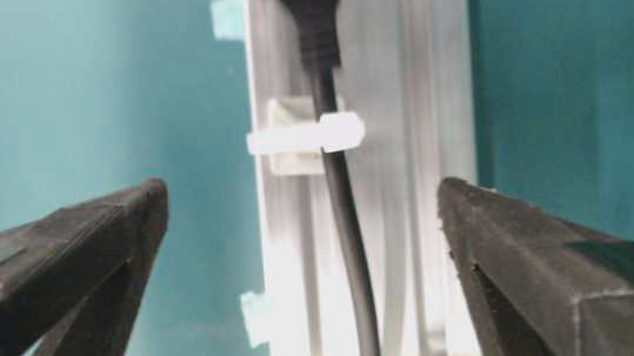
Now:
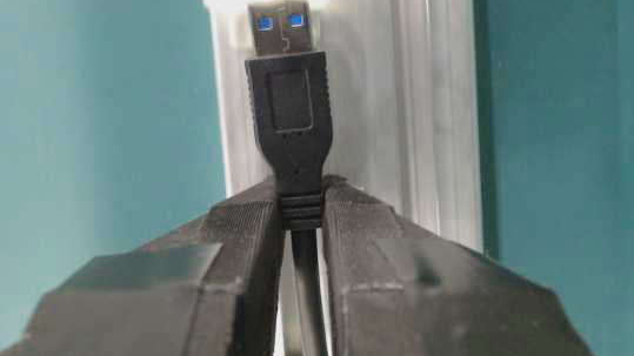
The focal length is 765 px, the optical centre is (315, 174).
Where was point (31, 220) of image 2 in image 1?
[62, 3]
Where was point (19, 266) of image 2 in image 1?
[51, 45]
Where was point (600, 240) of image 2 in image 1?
[569, 17]
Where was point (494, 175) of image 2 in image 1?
out of view
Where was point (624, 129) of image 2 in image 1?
out of view
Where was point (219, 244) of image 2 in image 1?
on the gripper
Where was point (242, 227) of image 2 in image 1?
on the gripper
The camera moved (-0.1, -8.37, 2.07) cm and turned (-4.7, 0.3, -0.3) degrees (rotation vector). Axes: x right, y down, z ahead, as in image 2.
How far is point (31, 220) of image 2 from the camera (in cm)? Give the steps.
In image 1: (62, 3)
Lens distortion: small
With the camera's turn undone = (62, 3) rotated by (4.7, -0.3, 0.3) degrees = (53, -66)
Parallax in y = -66 − 220 = -286 px
Pixels from centre = -66 − 174 = -240 px
Depth = (focal length × move down − pixels from centre × move ahead) / parallax = (765 × (-8.37) − (-240) × 2.07) / (-286) = (-6403.05 − (-496.8)) / (-286) = -5906.25 / (-286) = 20.7 cm
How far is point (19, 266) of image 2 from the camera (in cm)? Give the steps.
In image 1: (51, 45)
Lens distortion: small
With the camera's turn undone = (51, 45) rotated by (4.7, -0.3, 0.3) degrees = (43, -22)
Parallax in y = -22 − 266 = -288 px
Pixels from centre = -22 − 174 = -196 px
Depth = (focal length × move down − pixels from centre × move ahead) / parallax = (765 × (-8.37) − (-196) × 2.07) / (-288) = (-6403.05 − (-405.72)) / (-288) = -5997.33 / (-288) = 20.8 cm
